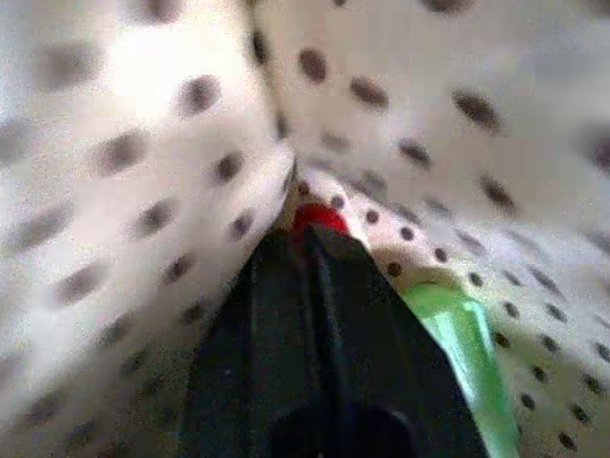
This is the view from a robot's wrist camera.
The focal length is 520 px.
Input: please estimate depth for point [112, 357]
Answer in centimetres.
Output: 7.0 centimetres
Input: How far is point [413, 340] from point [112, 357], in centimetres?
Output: 4.0 centimetres
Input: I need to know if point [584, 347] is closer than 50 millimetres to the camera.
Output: no
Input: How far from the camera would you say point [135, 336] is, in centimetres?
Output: 7.1 centimetres
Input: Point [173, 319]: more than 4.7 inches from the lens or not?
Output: no
